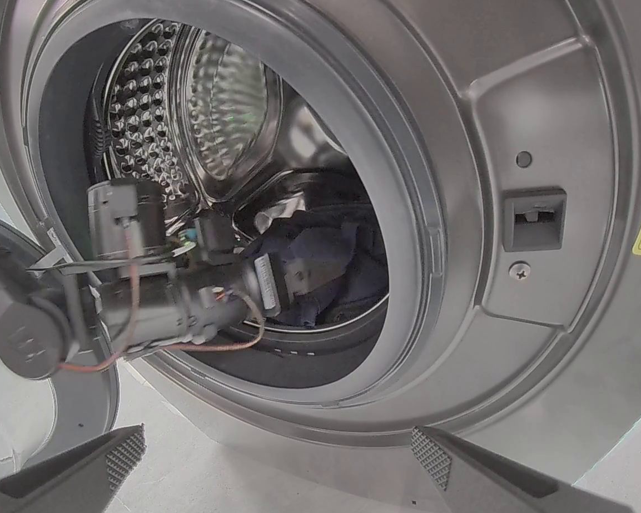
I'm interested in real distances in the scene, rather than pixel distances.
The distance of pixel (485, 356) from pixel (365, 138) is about 117 mm.
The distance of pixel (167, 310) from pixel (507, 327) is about 197 mm.
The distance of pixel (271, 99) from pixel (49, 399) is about 497 mm.
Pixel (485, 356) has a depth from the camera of 132 mm.
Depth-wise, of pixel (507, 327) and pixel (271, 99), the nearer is pixel (507, 327).
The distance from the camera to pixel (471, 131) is 84 mm.
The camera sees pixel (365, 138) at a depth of 92 mm.
